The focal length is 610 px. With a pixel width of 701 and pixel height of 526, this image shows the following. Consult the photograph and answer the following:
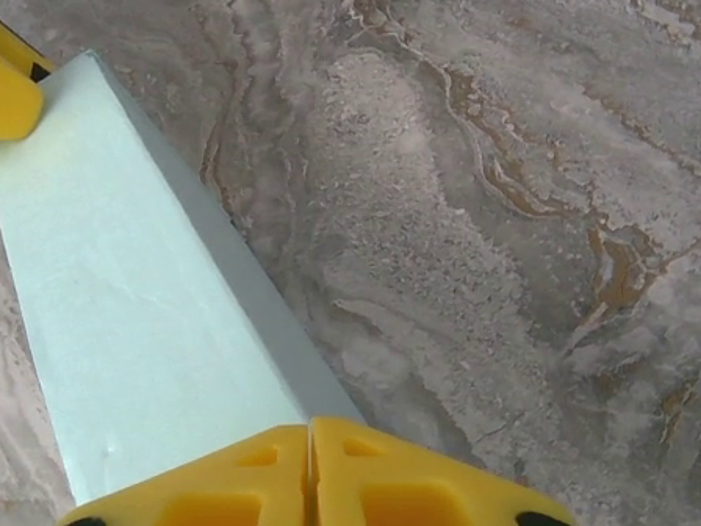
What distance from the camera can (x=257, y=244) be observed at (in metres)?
0.249

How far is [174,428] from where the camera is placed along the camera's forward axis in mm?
110

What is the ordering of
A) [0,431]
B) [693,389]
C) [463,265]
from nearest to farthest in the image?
[693,389]
[463,265]
[0,431]

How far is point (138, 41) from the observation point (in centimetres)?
33.6

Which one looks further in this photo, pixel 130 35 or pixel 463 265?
pixel 130 35

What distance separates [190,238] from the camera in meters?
0.131

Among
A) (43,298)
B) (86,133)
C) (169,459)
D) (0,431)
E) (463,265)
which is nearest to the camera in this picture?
(169,459)

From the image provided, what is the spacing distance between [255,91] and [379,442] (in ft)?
0.779

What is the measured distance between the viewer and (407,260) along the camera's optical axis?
22.8 cm

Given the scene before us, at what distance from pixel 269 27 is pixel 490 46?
0.381ft

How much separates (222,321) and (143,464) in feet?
0.095

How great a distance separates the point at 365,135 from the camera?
0.852 ft

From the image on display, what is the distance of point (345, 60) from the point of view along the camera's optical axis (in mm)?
284

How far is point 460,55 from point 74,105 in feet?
0.555

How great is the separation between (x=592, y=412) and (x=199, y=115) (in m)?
0.214

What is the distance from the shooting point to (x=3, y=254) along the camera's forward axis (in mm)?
288

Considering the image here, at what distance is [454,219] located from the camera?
23.0cm

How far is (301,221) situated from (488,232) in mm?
74

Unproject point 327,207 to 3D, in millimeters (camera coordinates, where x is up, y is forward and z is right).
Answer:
(23, 248, -9)

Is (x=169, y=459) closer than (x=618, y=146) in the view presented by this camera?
Yes

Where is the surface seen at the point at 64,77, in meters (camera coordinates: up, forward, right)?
(0.054, 0.168, -0.083)

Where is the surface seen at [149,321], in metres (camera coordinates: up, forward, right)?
(-0.012, 0.121, -0.041)

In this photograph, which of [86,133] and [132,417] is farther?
[86,133]
